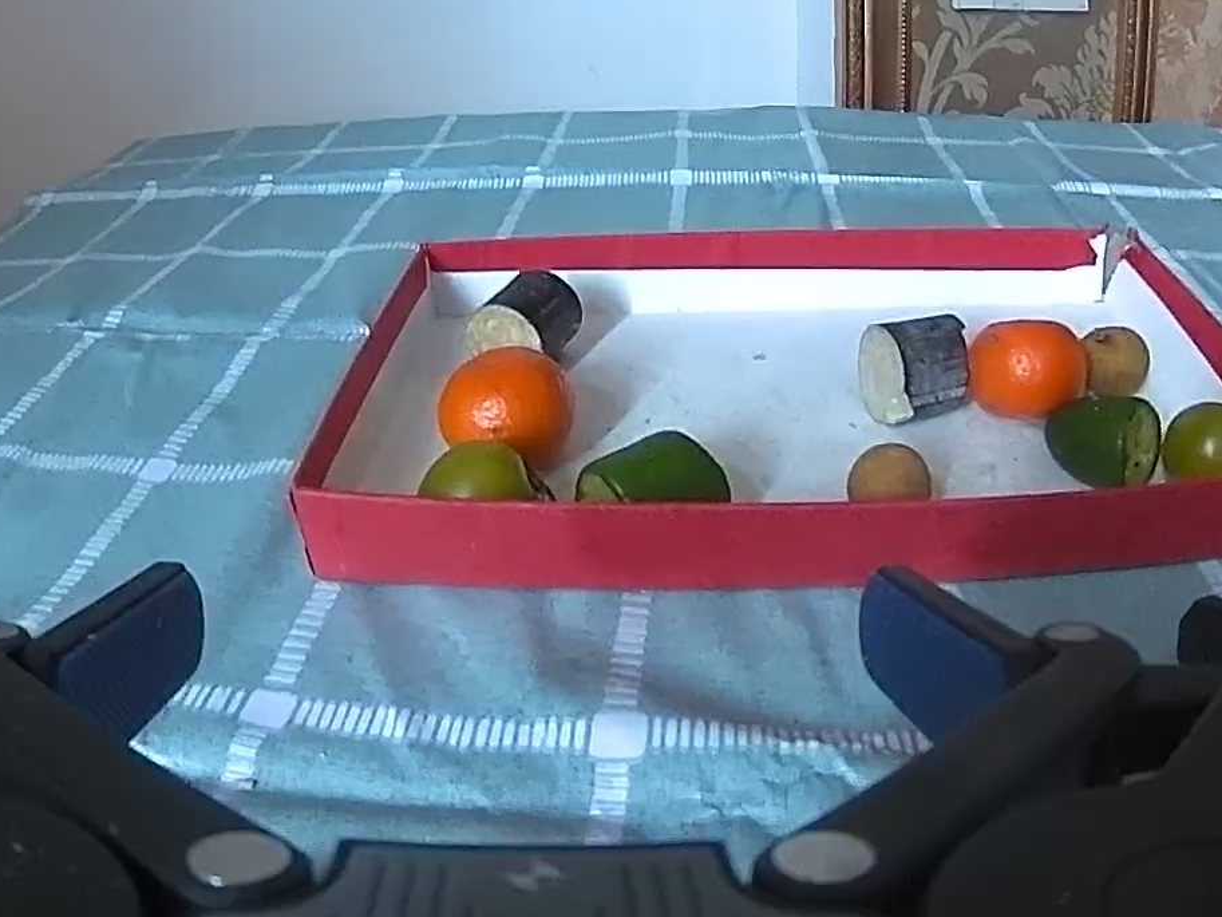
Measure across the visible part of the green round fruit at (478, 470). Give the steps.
Physical size ≈ 2.8 cm
Edges: (427, 469), (528, 471)
Apparent size = √((528 - 427)² + (471 - 469)²) = 101 px
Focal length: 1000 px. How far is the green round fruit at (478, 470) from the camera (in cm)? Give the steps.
Distance from the camera = focal length × physical size / apparent size = 1000 × 2.8 / 101 = 27.7 cm
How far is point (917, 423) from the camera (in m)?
0.336
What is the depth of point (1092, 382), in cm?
32.9
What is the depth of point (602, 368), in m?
0.387
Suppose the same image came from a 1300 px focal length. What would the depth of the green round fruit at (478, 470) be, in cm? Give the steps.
Distance from the camera = focal length × physical size / apparent size = 1300 × 2.8 / 101 = 36.0 cm
